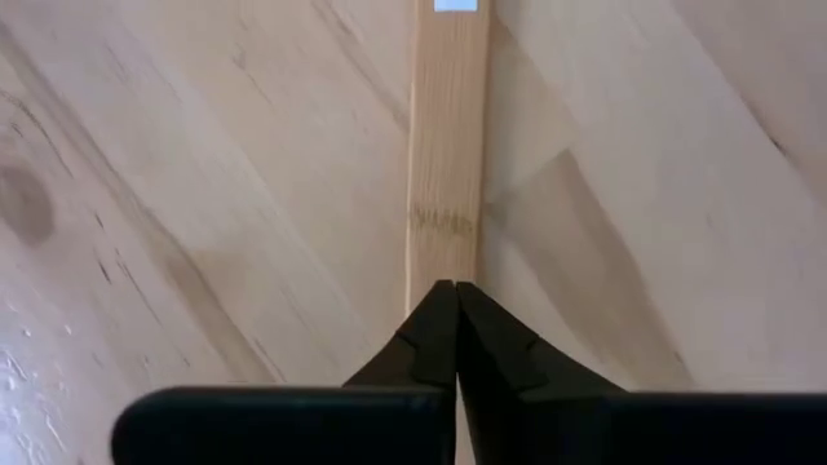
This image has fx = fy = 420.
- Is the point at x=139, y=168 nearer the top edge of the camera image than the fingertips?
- yes
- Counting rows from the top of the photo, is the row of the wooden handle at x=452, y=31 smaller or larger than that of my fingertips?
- smaller
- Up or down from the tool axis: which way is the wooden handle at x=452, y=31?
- up
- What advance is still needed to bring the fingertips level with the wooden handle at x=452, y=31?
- 3.9 centimetres
